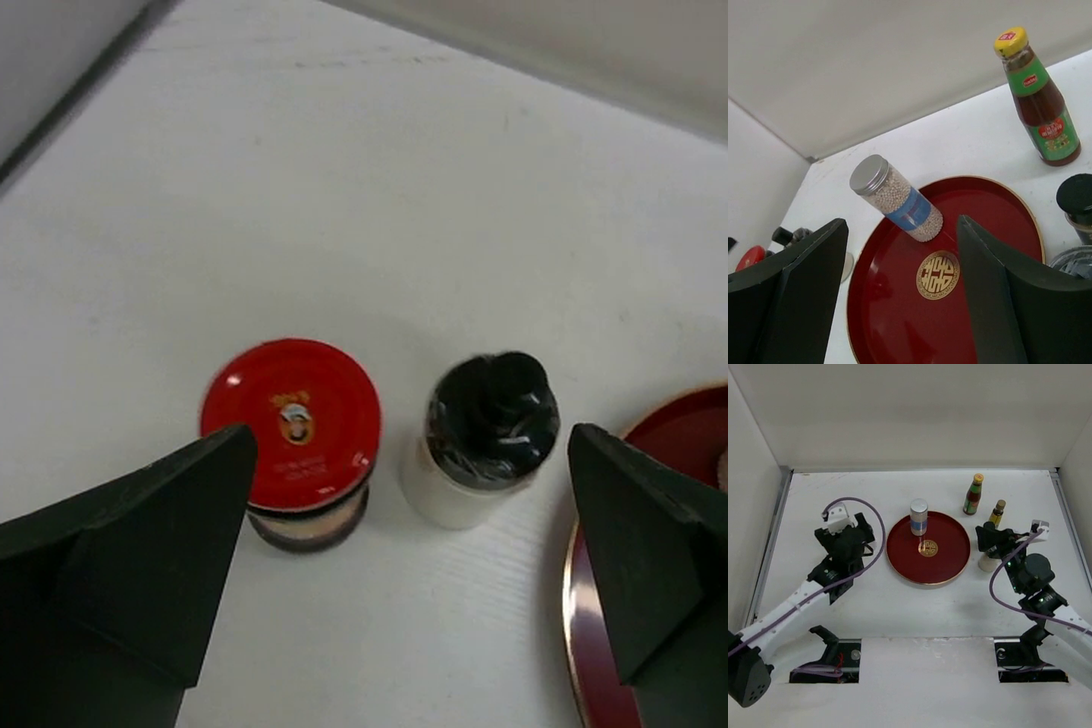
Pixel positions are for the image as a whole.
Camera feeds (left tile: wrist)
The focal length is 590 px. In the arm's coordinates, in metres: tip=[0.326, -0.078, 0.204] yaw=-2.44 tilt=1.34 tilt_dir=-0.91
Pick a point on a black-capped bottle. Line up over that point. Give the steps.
Black-capped bottle: pixel (485, 430)
Going straight down, the gripper lands at: (363, 559)
Error right in the image ~ 0.042 m
Error up in the image ~ 0.034 m
Image right, in the arm's axes = (cos(yaw), sin(yaw)) = (cos(-2.44), sin(-2.44)) = (-0.764, -0.645)
Image up, in the arm's axes = (-sin(yaw), cos(yaw)) = (0.645, -0.764)
Move = error right * image right + error up * image up = 0.042 * (-0.764, -0.645) + 0.034 * (0.645, -0.764) = (-0.010, -0.053) m
Target = tip + move = (0.326, -0.078) + (-0.010, -0.053) = (0.316, -0.131) m
Distance to move = sqrt((-0.010)**2 + (-0.053)**2) = 0.054 m
Lined up to begin with (within 0.02 m)? 0.054 >= 0.02, so no
